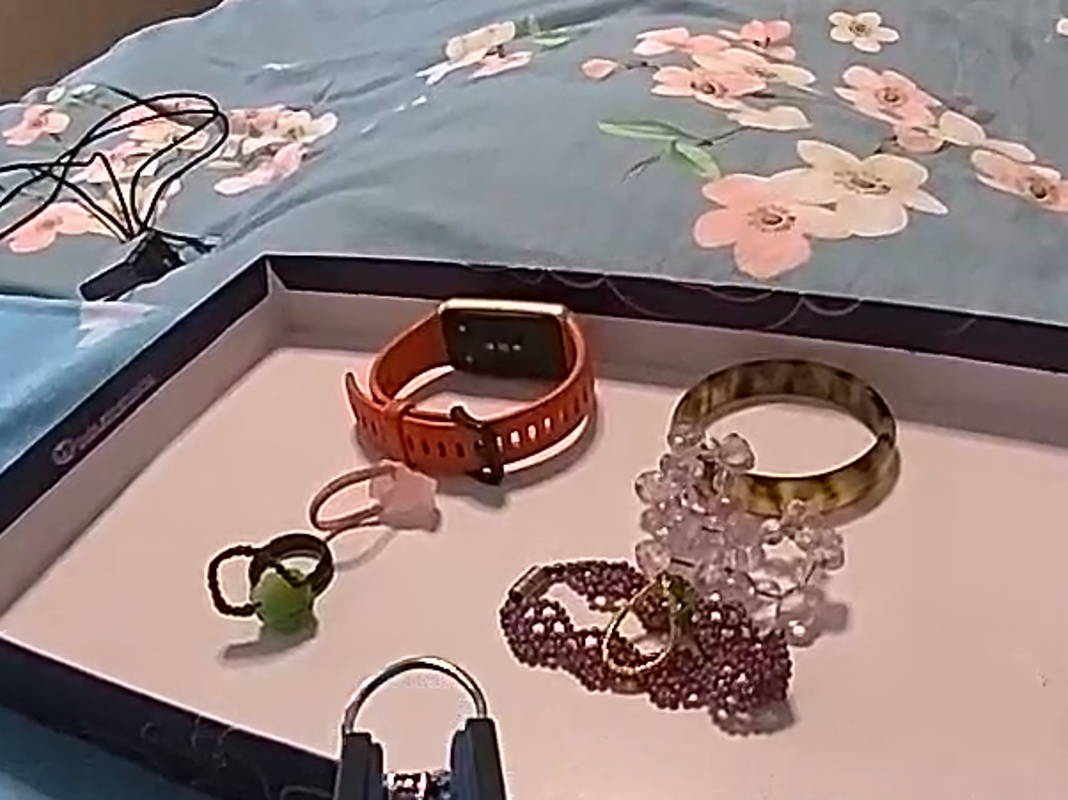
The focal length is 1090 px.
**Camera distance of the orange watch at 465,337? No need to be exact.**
33 cm.

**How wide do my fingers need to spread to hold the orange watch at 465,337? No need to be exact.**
About 7 cm across.

